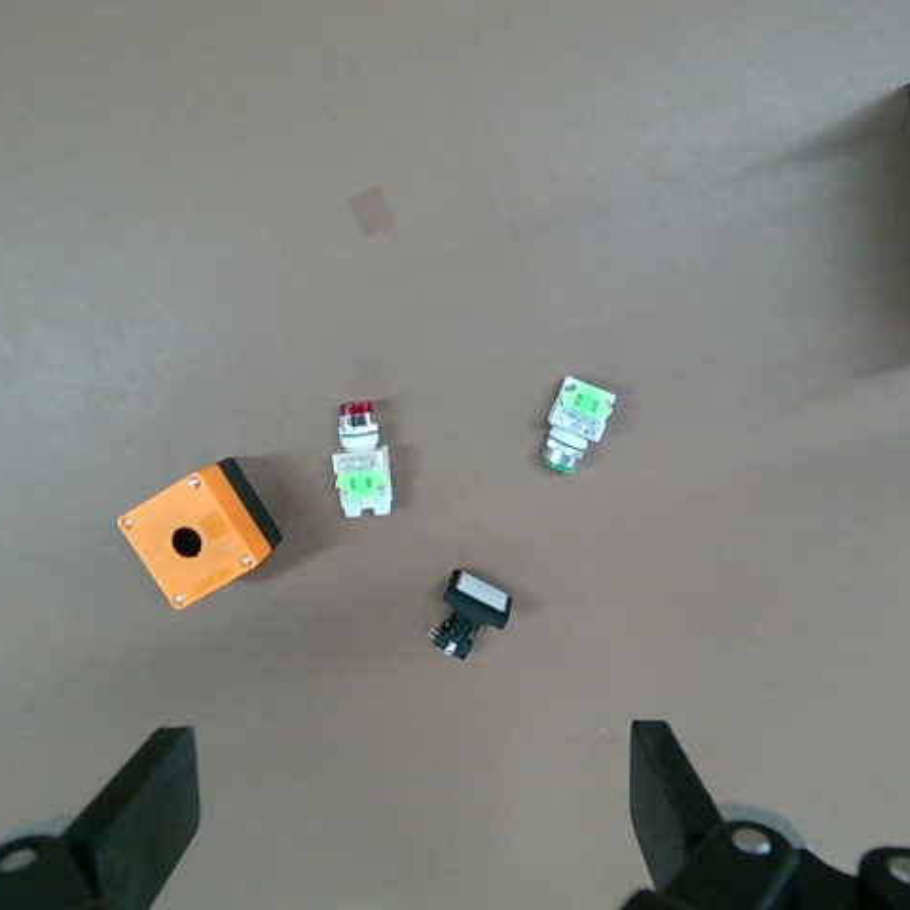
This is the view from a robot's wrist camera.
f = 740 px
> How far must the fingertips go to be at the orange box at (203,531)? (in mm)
379mm.
